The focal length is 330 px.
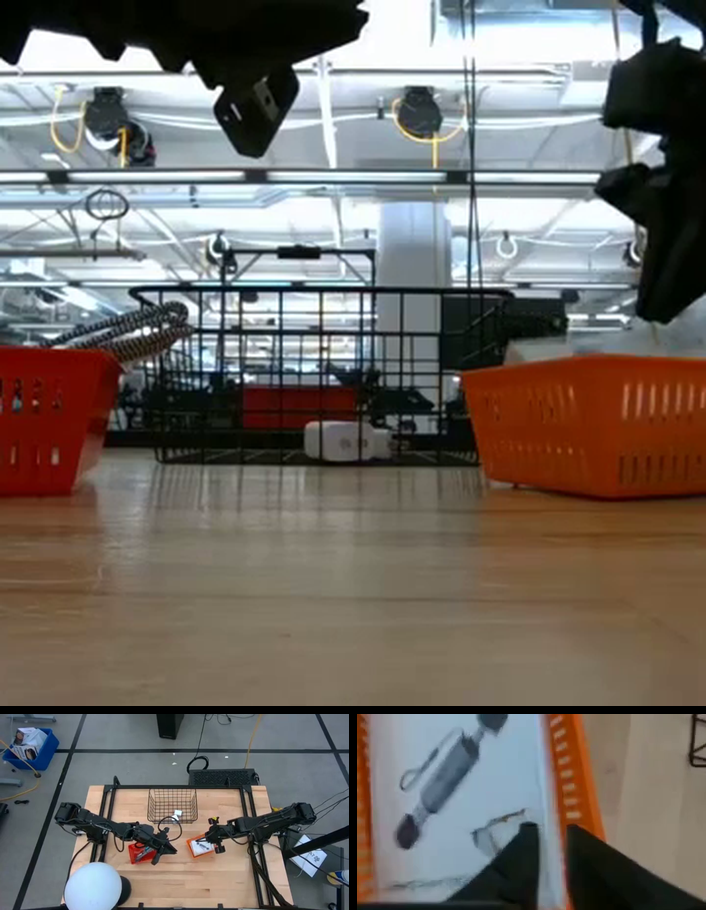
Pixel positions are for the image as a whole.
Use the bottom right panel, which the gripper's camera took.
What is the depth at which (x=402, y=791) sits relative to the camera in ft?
0.493

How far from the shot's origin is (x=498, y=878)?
68mm

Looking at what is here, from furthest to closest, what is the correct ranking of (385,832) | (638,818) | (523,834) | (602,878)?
1. (638,818)
2. (385,832)
3. (523,834)
4. (602,878)

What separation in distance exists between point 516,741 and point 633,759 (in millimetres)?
99

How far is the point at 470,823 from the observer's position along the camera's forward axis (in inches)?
6.23

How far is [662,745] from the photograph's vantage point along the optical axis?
229 millimetres

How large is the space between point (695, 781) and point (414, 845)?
195mm

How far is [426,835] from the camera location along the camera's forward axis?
0.152 m

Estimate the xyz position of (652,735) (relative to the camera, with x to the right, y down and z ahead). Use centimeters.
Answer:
(8.4, -5.4, 22.8)

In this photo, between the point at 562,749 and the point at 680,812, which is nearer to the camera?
the point at 562,749

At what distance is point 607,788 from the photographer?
218mm

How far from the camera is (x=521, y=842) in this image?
89 mm

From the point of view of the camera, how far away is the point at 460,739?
156mm

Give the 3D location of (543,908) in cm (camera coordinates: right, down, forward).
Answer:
(0.5, 4.3, 15.2)

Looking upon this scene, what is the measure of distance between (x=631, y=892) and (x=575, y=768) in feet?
0.320

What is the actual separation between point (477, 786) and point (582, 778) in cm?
5.1

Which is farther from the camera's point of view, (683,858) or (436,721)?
(683,858)

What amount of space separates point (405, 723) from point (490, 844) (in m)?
0.072

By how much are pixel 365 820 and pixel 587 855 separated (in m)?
0.111

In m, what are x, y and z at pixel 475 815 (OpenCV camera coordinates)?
(-0.028, 0.001, 0.158)

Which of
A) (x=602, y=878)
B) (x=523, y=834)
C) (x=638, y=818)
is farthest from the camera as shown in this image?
(x=638, y=818)

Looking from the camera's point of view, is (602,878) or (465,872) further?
(465,872)

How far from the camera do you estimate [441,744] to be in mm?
155
